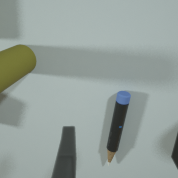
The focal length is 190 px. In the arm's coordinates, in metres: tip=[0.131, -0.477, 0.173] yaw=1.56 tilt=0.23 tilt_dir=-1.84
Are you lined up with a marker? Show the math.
Marker: at (117, 123)
Spot straight below the gripper: (127, 83)
Gap right in the image ≈ -0.006 m
Gap up in the image ≈ -0.034 m
Image right, in the arm's axes = (cos(yaw), sin(yaw)) = (cos(1.56), sin(1.56)) = (0.011, 1.000)
Image up, in the arm's axes = (-sin(yaw), cos(yaw)) = (-1.000, 0.011)
Move = gap right × image right + gap up × image up = -0.006 × (0.011, 1.000) + (-0.034) × (-1.000, 0.011) = (0.034, -0.006) m
Goal = tip + move = (0.131, -0.477) + (0.034, -0.006) = (0.165, -0.483) m
Length of the move = √(0.034² + (-0.006)²) = 0.035 m
Lined up (within 0.02 m)? 0.035 ≥ 0.02, so no
